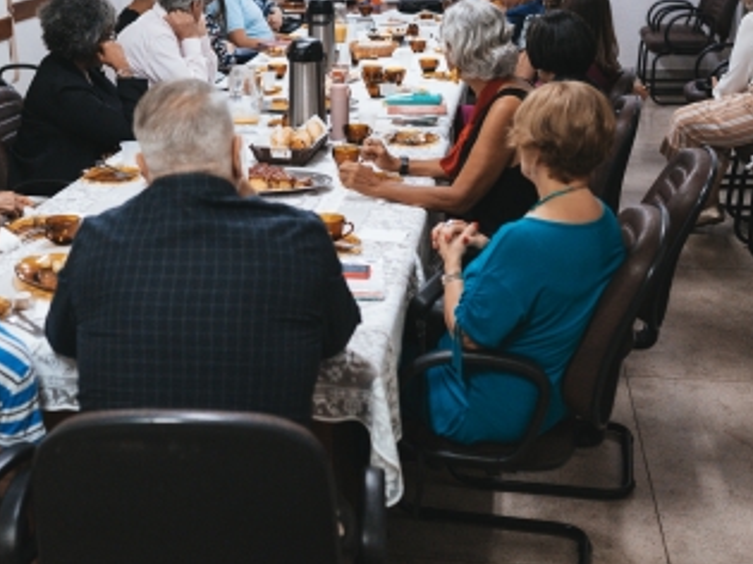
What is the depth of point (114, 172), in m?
3.672
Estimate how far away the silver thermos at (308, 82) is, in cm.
429.7
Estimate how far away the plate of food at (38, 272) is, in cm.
267.5
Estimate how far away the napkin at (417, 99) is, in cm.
477.7
